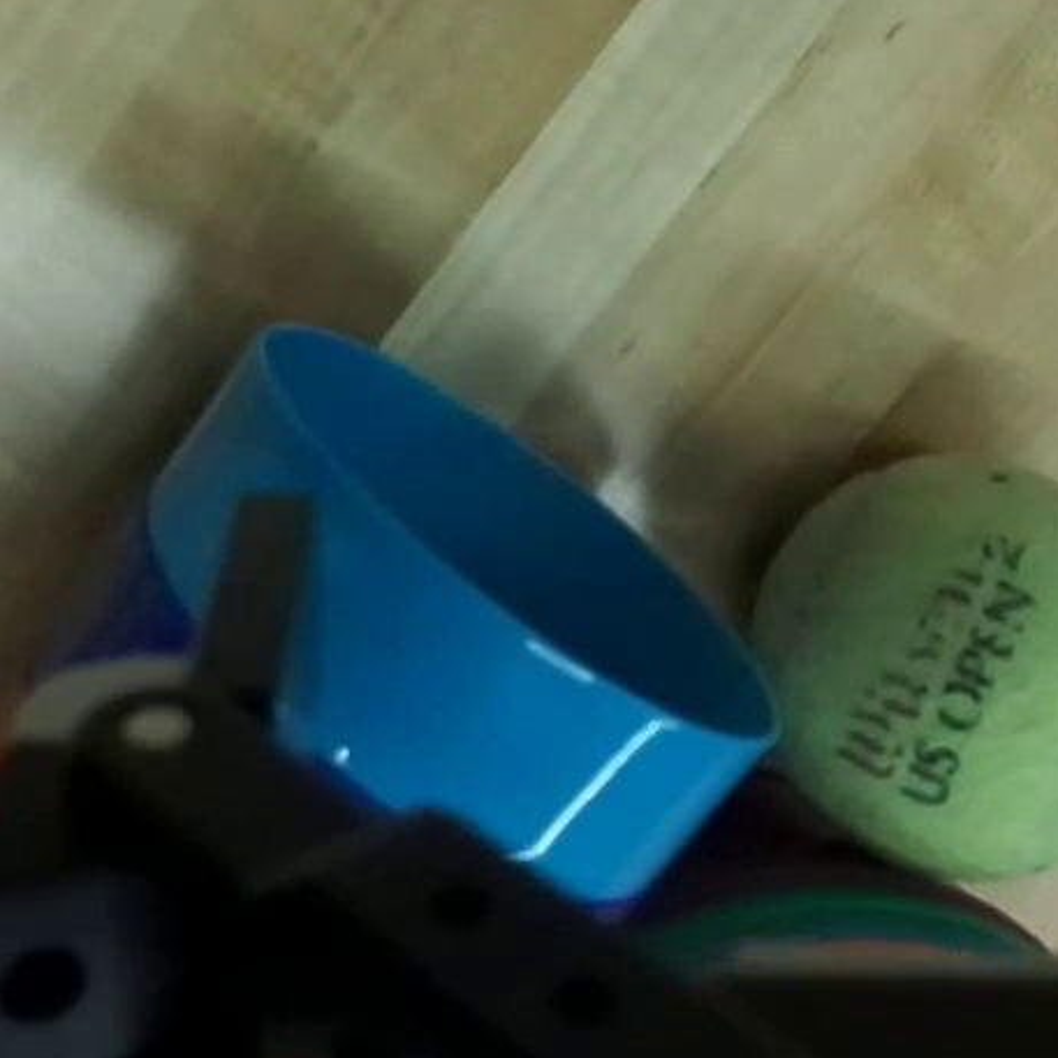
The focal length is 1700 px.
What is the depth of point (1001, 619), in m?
0.247
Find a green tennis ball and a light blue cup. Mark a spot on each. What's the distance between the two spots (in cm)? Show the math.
Green tennis ball: pixel (968, 628), depth ≈ 24.7 cm
Light blue cup: pixel (526, 691), depth ≈ 19.2 cm
Difference across the image ≈ 6.6 cm
Depth difference = 24.7 - 19.2 = 5.5 cm
Straight-line distance = √(difference across the image² + depth difference²) = √(6.6² + 5.5²) = 8.6 cm
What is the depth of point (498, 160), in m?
0.263
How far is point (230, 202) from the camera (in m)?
0.258
